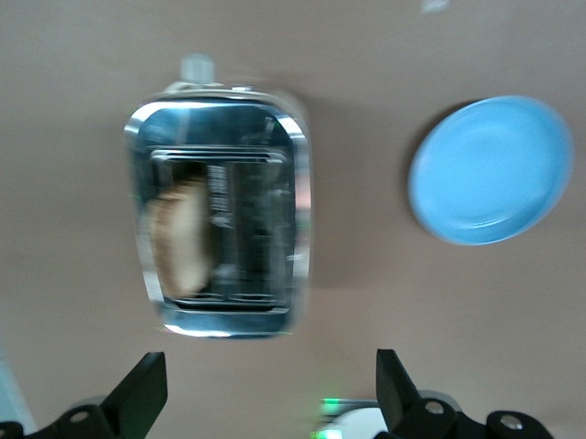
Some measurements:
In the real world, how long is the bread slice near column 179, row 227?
roughly 10 centimeters
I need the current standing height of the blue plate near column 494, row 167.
roughly 2 centimeters
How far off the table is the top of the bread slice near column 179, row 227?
roughly 23 centimeters
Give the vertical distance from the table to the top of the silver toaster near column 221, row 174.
roughly 23 centimeters
